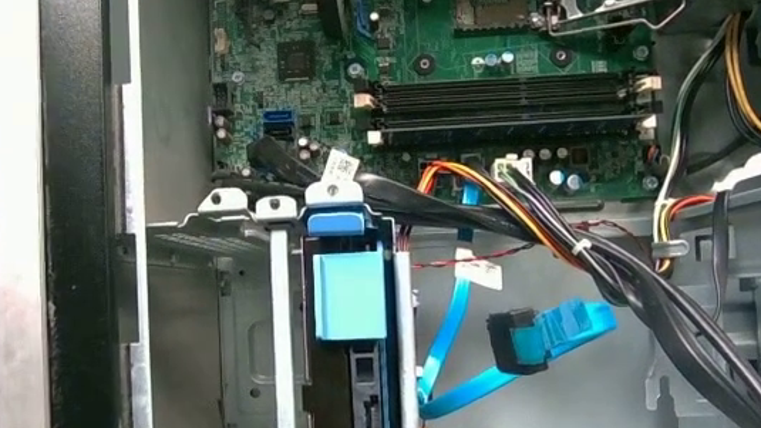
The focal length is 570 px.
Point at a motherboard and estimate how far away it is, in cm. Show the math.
Pixel: (400, 44)
Edges: (212, 61), (652, 61)
Apparent size = 652 - 212 = 440 px
Physical size ≈ 24.4 cm
Distance from the camera = focal length · physical size / apparent size = 570 · 24.4 / 440 = 31.6 cm
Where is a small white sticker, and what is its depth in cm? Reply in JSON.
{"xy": [482, 272], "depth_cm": 26.4}
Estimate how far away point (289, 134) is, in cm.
30.8
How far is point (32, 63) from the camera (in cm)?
34.6
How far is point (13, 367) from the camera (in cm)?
33.9
